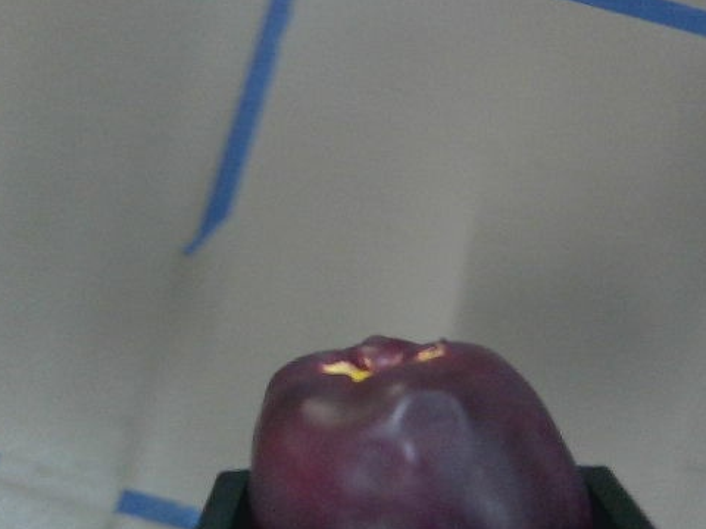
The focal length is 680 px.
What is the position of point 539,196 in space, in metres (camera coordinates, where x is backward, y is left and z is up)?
(-0.268, -0.073, 0.027)

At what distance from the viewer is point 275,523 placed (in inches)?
5.57

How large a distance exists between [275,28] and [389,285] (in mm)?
111

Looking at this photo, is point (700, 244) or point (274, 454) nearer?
point (274, 454)

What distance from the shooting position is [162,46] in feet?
0.882

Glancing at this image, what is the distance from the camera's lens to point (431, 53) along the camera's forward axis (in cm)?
26.7

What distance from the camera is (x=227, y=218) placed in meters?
0.270

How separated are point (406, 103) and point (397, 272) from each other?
0.219ft

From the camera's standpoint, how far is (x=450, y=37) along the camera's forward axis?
267mm

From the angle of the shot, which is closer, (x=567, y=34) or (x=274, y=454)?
(x=274, y=454)

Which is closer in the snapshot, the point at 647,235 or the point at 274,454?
the point at 274,454

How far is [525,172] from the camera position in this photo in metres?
0.268

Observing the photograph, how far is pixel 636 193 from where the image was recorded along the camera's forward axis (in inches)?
10.52

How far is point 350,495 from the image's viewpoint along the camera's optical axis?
0.447ft

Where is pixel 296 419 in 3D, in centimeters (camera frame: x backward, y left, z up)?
(-14.6, 1.2, -3.3)

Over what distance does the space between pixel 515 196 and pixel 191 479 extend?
170mm

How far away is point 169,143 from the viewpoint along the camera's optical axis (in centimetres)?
27.0

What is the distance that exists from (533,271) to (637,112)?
0.245 feet

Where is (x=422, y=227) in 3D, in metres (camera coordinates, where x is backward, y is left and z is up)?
(-0.269, -0.028, 0.015)

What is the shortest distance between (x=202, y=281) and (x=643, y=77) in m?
0.191

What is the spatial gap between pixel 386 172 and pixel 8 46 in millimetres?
157
